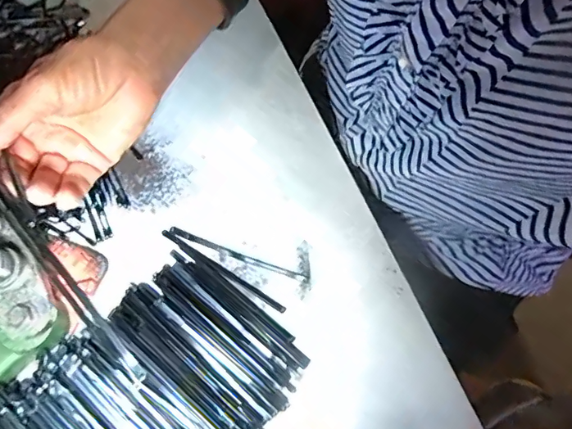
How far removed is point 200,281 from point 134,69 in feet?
0.466

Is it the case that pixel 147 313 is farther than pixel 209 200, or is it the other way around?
pixel 209 200

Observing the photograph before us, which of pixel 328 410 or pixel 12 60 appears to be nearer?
pixel 328 410

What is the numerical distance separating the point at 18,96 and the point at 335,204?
8.24 inches

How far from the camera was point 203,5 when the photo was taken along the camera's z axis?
331mm

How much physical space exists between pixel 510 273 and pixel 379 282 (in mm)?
148

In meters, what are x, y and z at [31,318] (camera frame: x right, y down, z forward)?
(-0.147, 0.060, 0.272)

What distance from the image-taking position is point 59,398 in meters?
0.265

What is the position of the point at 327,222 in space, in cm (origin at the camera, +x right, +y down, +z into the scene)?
(2.9, 0.6, 33.5)

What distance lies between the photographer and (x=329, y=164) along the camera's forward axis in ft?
1.145

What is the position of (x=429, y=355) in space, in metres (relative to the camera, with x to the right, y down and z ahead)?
(0.094, 0.093, 0.309)

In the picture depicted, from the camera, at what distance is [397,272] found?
326 mm

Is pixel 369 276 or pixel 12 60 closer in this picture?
pixel 369 276

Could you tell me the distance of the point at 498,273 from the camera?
1.301 feet

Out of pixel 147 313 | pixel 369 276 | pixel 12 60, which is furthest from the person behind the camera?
pixel 12 60

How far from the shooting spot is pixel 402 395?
11.92 inches

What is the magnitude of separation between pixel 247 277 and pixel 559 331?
97.3 cm

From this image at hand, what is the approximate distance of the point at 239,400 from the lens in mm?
285

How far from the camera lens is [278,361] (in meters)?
0.300

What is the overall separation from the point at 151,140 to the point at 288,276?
14.3 cm

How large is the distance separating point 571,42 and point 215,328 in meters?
0.241

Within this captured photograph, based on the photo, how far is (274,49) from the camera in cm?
37.4

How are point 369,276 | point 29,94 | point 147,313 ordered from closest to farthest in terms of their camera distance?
point 29,94 < point 147,313 < point 369,276
